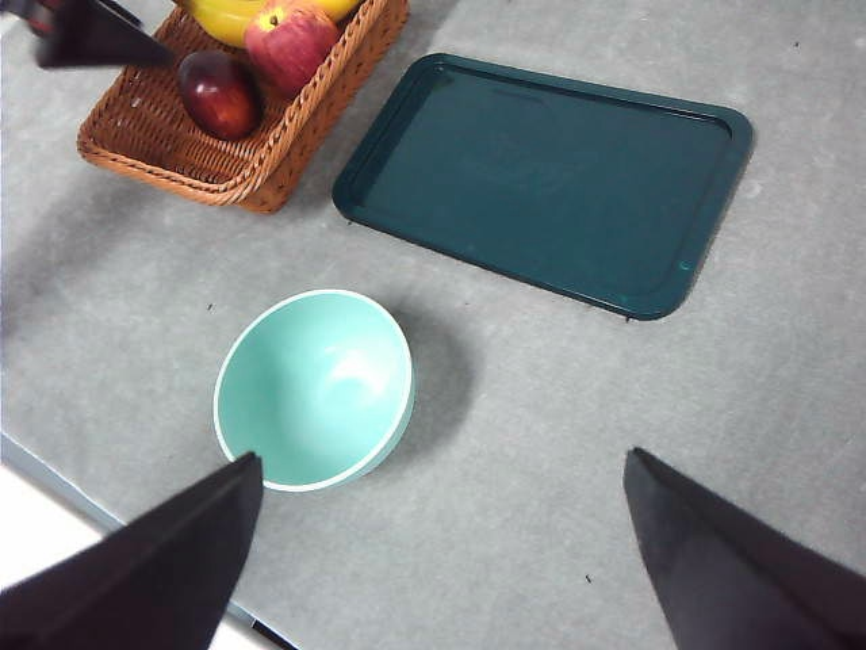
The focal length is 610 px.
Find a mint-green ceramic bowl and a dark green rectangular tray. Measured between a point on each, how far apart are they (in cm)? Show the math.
Mint-green ceramic bowl: pixel (314, 390), depth ~ 39.9 cm
Dark green rectangular tray: pixel (547, 176), depth ~ 42.8 cm
Gap in the image plane ~ 21.5 cm
Depth gap = 42.8 - 39.9 = 2.9 cm
Straight-line distance = sqrt(gap in the image plane**2 + depth gap**2) = sqrt(21.5**2 + 2.9**2) = 21.7 cm
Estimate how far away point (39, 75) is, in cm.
65.3
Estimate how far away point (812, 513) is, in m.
0.306
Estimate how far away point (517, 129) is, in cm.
45.2
